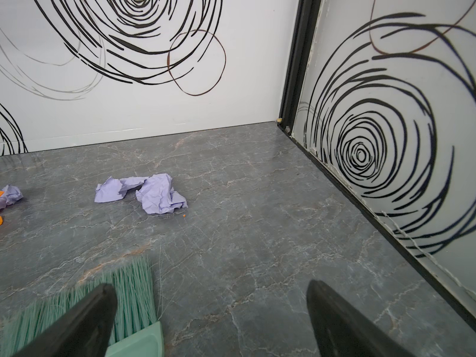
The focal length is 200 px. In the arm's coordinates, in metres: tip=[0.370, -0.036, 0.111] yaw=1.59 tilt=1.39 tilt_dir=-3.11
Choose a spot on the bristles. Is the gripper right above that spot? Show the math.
Bristles: pixel (129, 297)
Spot straight below the gripper: below the image
Gap right in the image ≈ -0.083 m
Gap up in the image ≈ 0.047 m
Image right, in the arm's axes = (cos(yaw), sin(yaw)) = (cos(1.59), sin(1.59)) = (-0.019, 1.000)
Image up, in the arm's axes = (-sin(yaw), cos(yaw)) = (-1.000, -0.019)
Move = gap right * image right + gap up * image up = -0.083 * (-0.019, 1.000) + 0.047 * (-1.000, -0.019) = (-0.045, -0.084) m
Target = tip + move = (0.370, -0.036) + (-0.045, -0.084) = (0.325, -0.120) m
Length of the move = sqrt((-0.045)^2 + (-0.084)^2) = 0.095 m
Lined up (within 0.02 m)? 0.095 >= 0.02, so no
